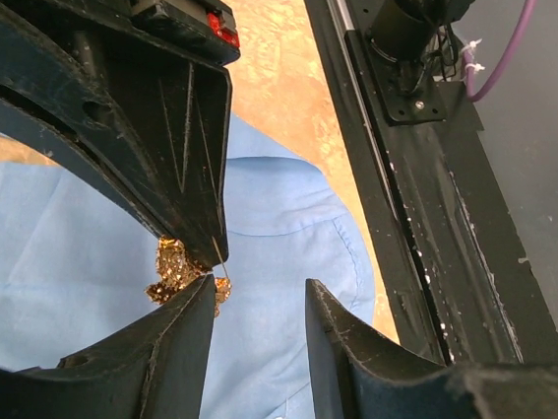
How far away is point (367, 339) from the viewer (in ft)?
0.283

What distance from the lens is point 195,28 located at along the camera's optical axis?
128 mm

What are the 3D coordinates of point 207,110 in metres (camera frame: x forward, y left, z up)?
(0.160, 0.030, 0.041)

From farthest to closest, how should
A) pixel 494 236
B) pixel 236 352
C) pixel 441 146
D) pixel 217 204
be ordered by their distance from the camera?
pixel 441 146 → pixel 494 236 → pixel 236 352 → pixel 217 204

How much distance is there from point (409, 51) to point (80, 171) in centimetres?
37.3

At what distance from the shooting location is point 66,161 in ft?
0.420

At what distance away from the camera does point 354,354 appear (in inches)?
3.01

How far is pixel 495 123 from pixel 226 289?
0.392 metres

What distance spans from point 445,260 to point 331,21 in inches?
11.74

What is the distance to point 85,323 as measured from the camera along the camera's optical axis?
0.267 m

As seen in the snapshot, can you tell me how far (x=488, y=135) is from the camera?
1.361 ft

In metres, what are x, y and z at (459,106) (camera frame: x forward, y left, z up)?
(0.424, -0.198, 0.113)

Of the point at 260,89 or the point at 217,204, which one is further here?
the point at 260,89

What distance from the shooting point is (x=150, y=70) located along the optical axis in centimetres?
13.7

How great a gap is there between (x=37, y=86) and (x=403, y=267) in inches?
12.53

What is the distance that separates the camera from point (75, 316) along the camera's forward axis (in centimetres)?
26.8

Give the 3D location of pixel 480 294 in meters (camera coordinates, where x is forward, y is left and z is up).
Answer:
(0.341, -0.182, -0.077)

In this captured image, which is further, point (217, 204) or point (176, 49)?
point (217, 204)

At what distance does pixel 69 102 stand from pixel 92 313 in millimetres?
210

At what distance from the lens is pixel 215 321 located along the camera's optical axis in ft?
0.918

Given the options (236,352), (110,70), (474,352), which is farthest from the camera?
(474,352)

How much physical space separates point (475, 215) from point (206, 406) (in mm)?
297

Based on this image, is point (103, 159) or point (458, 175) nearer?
point (103, 159)
